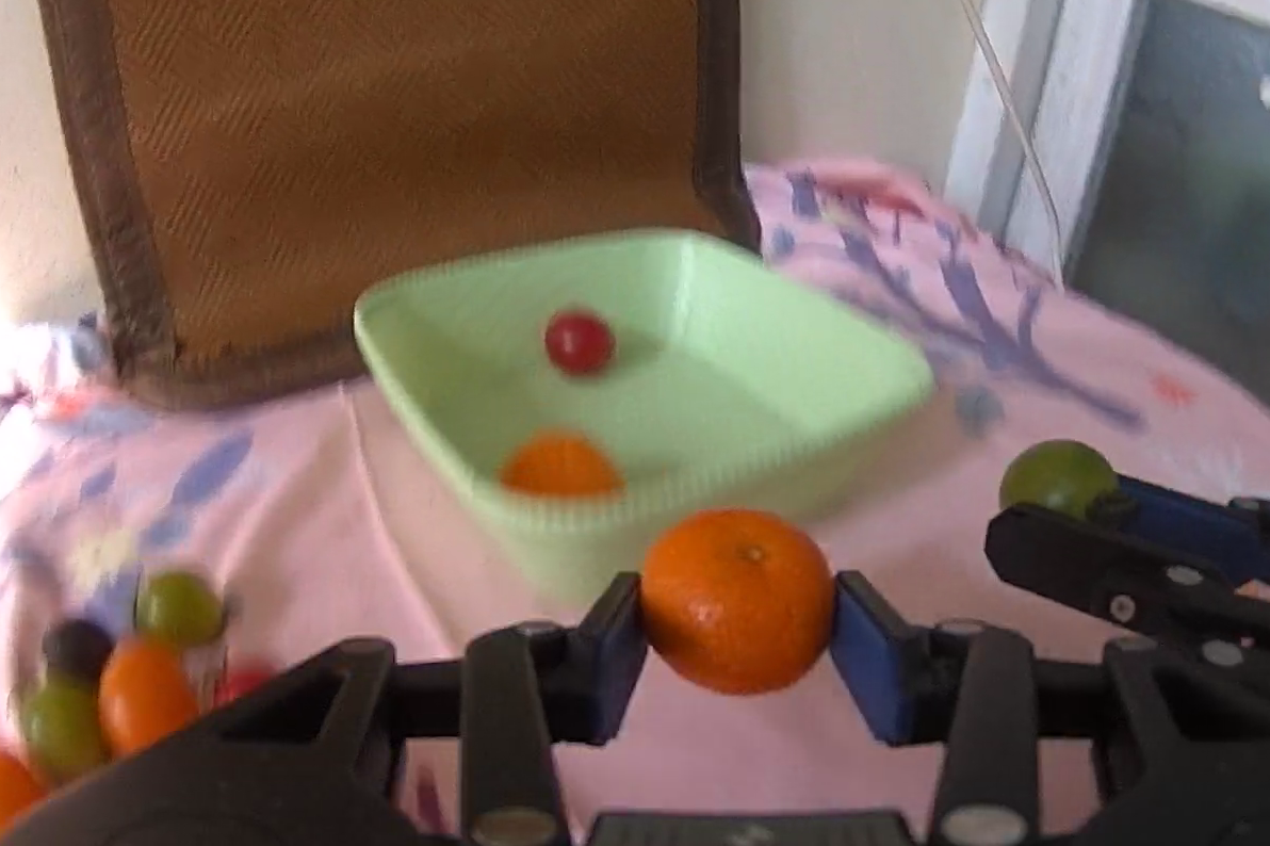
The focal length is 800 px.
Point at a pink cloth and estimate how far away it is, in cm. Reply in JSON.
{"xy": [389, 483], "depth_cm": 26.9}
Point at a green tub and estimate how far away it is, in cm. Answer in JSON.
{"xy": [671, 438], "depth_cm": 31.8}
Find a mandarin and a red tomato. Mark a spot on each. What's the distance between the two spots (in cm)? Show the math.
Mandarin: pixel (735, 599), depth ≈ 13.1 cm
Red tomato: pixel (580, 341), depth ≈ 33.0 cm
Offset across the image ≈ 9.2 cm
Depth offset = 33.0 − 13.1 = 19.9 cm
Distance = √(offset across the image² + depth offset²) = √(9.2² + 19.9²) = 21.9 cm
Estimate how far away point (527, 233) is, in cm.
43.5
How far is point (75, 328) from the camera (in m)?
0.289
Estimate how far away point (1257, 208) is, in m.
0.479
